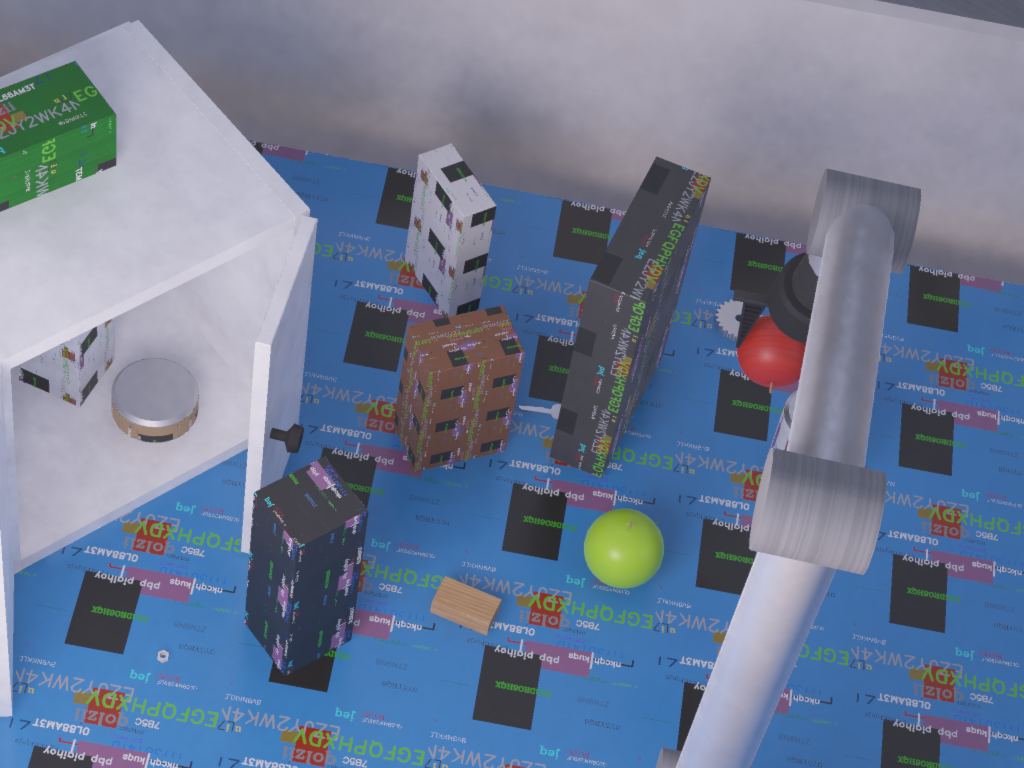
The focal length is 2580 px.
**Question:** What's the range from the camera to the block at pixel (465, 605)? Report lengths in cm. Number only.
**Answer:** 245

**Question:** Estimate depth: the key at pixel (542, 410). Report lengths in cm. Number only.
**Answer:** 263

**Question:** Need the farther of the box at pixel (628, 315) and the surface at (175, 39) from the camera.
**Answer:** surface at (175, 39)

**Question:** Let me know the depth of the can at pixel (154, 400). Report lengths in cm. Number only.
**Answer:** 252

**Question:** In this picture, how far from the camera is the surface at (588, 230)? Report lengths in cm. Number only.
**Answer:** 279

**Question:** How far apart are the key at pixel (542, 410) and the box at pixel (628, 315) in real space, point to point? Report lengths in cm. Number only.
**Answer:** 27

